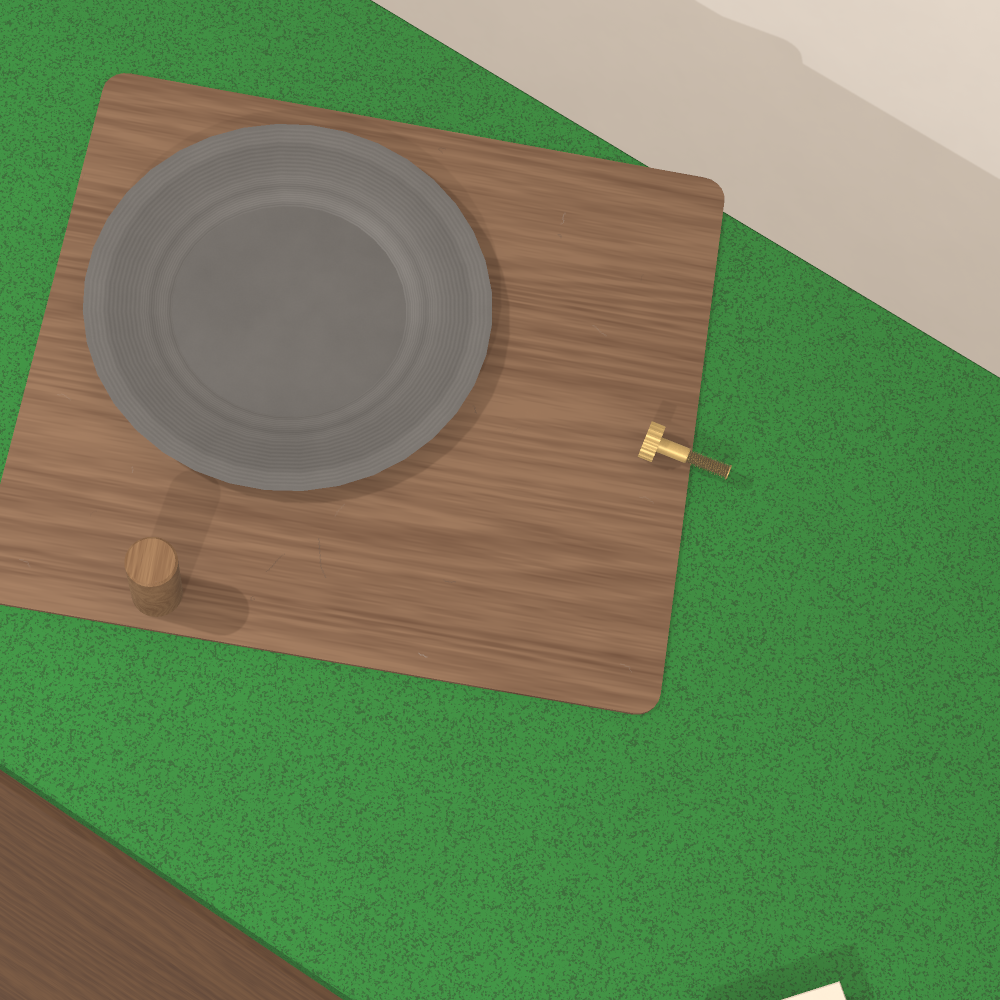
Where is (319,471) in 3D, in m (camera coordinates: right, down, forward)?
(-0.110, -0.017, 1.294)

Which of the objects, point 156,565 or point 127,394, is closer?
point 156,565

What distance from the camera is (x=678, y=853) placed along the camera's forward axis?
124.6 cm

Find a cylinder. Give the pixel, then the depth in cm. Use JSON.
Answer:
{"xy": [153, 576], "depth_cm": 121.4}

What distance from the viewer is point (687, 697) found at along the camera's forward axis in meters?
1.281

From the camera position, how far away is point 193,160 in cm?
136.3

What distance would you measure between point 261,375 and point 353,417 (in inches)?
2.53

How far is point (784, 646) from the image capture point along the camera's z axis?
129.8cm

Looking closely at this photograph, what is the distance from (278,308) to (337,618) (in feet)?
0.680

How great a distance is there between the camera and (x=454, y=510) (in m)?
1.308

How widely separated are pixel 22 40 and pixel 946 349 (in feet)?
2.099

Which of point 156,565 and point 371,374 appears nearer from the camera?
point 156,565

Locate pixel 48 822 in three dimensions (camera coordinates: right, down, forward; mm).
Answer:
(-417, 298, 1965)

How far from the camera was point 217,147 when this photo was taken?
1.367 m

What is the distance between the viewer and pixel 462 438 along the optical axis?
1.325 metres

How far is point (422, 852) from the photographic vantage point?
4.044 feet

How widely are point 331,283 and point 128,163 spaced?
0.514ft

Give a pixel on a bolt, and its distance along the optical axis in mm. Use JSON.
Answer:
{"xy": [677, 452], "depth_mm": 1317}
